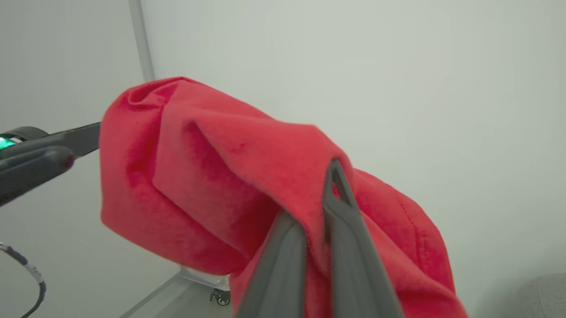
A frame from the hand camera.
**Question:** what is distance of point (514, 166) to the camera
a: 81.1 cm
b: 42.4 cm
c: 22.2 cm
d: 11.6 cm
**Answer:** b: 42.4 cm

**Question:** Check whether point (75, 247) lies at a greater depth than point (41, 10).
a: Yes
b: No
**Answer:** a: Yes

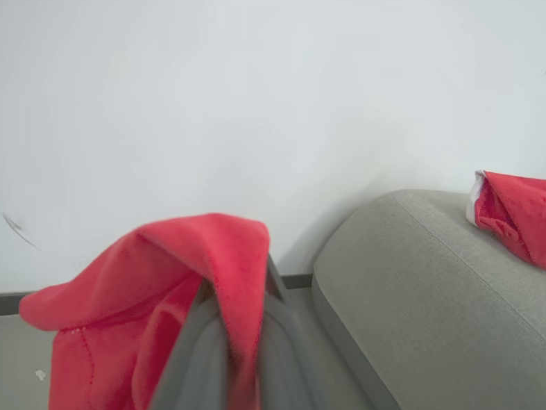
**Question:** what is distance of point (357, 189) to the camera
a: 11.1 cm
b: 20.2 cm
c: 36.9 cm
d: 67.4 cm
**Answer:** d: 67.4 cm

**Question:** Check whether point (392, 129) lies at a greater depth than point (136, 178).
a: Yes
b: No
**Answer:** a: Yes

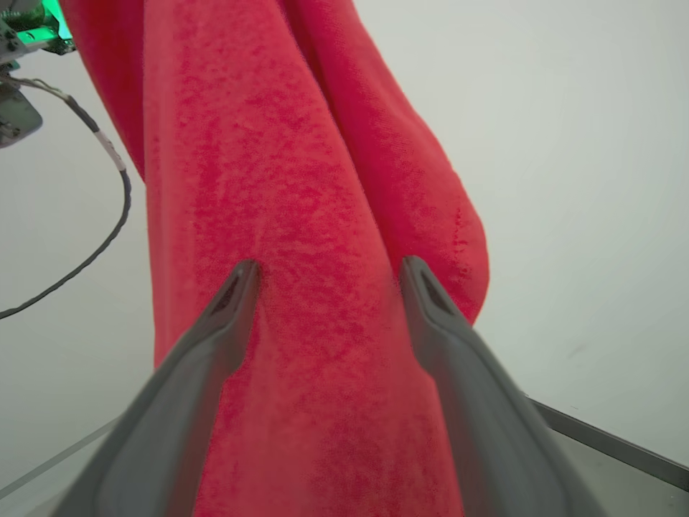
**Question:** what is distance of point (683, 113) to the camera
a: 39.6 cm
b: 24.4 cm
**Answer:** a: 39.6 cm

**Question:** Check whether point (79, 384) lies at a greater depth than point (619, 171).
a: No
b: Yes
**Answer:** b: Yes

